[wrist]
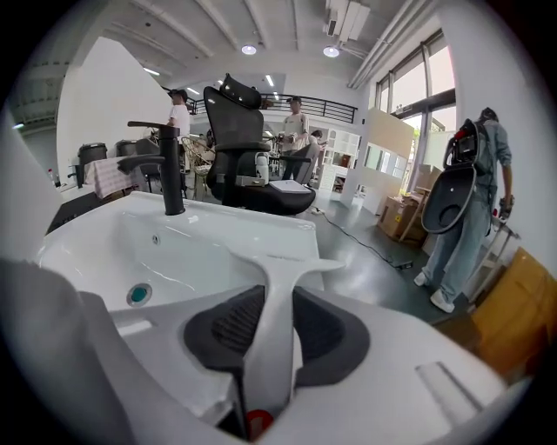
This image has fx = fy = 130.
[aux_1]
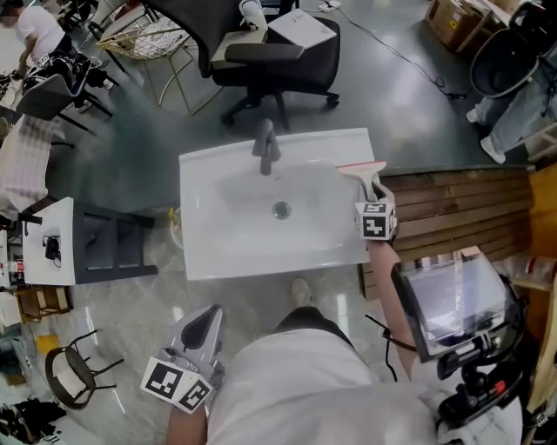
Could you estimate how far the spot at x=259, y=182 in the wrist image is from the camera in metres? ~0.79 m
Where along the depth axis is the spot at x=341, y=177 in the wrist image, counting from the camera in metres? ~4.24 m
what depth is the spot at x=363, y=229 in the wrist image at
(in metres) ~1.60 m
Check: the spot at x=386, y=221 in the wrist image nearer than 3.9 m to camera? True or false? true
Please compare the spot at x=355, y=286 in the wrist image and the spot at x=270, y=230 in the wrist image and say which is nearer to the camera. the spot at x=270, y=230 in the wrist image
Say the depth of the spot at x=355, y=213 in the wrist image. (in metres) ~2.24 m
